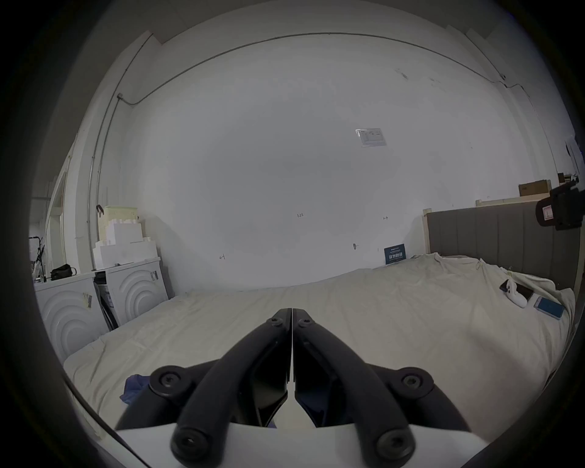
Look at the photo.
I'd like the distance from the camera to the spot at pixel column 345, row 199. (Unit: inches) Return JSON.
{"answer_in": 45.3}
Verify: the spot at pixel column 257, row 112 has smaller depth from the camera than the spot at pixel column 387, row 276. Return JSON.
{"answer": false}
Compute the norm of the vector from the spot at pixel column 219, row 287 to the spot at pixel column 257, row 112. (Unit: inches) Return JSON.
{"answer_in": 57.8}
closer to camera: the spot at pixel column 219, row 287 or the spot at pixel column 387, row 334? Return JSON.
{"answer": "spot at pixel column 387, row 334"}
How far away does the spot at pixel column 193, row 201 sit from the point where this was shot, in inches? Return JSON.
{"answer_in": 49.3}
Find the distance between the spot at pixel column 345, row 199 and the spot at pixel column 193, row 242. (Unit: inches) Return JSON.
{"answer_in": 48.3}
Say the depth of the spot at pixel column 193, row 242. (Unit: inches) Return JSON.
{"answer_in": 49.8}
